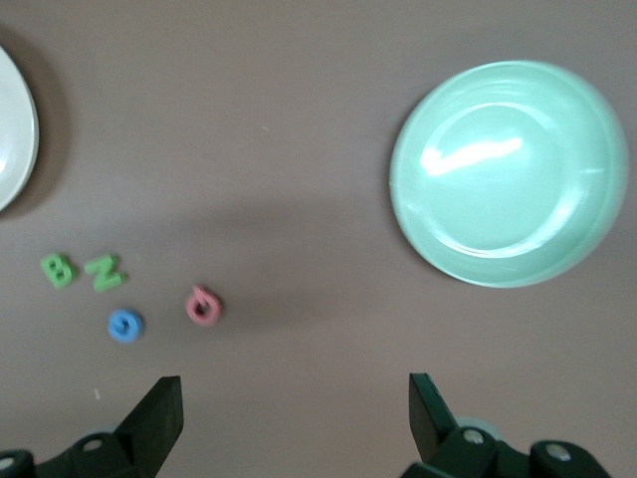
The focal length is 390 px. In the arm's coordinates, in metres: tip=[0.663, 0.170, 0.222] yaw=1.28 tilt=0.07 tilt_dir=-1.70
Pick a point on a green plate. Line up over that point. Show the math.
Green plate: pixel (510, 171)
Going straight down, the gripper lands at: (323, 272)
Gap right in the picture ~ 0.175 m
Gap up in the picture ~ 0.096 m
Picture right, in the arm's axes = (cos(yaw), sin(yaw)) = (cos(1.28), sin(1.28)) = (0.287, 0.958)
Picture up, in the arm's axes = (-sin(yaw), cos(yaw)) = (-0.958, 0.287)
Move = gap right * picture right + gap up * picture up = 0.175 * (0.287, 0.958) + 0.096 * (-0.958, 0.287) = (-0.042, 0.195) m
Target = tip + move = (0.663, 0.170) + (-0.042, 0.195) = (0.621, 0.365) m
Length of the move = sqrt((-0.042)**2 + 0.195**2) = 0.199 m
Lined up already (within 0.02 m)? 0.199 >= 0.02, so no
